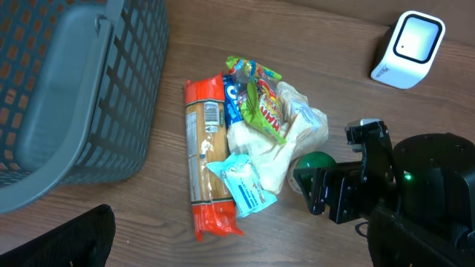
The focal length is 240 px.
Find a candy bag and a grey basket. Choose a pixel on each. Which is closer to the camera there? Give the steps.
Candy bag: at (254, 78), depth ≈ 41.9 cm
Grey basket: at (99, 41), depth ≈ 21.5 cm
Compare the depths: 21.5 < 41.9
Answer: grey basket
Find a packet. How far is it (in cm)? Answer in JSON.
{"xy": [236, 171], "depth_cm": 39.3}
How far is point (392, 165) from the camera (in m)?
0.26
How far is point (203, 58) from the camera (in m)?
0.52
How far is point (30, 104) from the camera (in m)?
0.44
